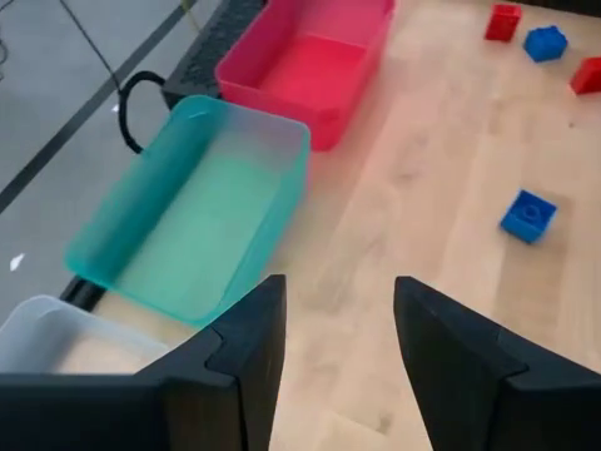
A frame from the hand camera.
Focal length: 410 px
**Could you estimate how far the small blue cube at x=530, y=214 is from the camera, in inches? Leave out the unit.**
13

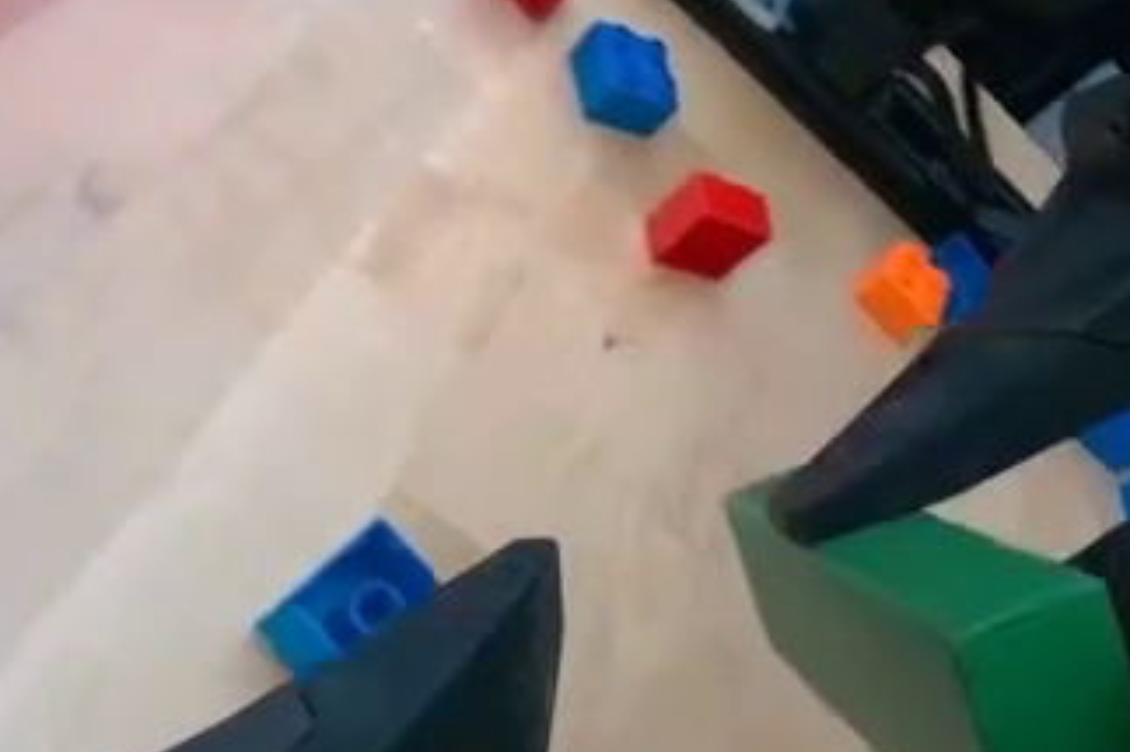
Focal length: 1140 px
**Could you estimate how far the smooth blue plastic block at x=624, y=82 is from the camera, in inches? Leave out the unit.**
16

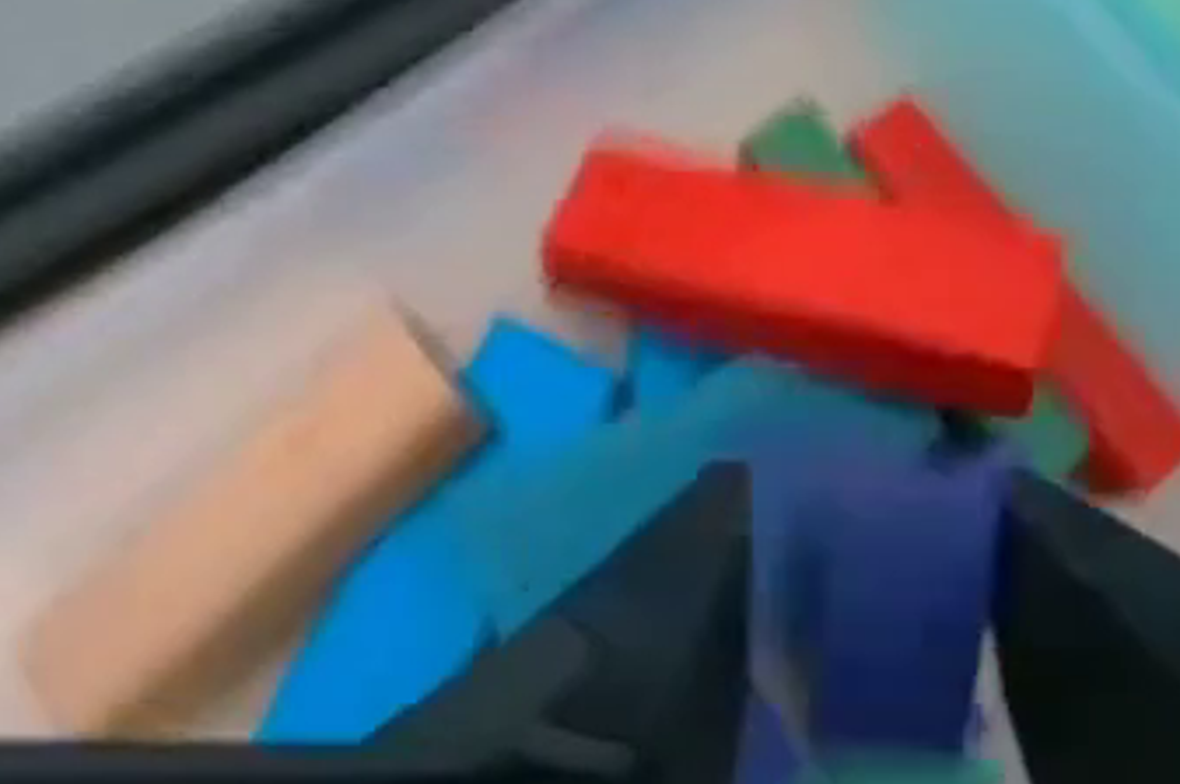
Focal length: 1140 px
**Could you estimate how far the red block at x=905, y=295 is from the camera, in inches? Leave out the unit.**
6

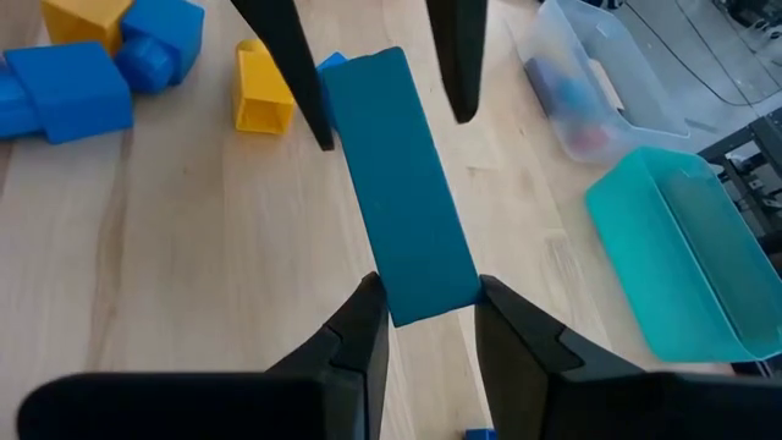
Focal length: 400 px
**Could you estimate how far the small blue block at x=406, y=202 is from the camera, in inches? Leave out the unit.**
4

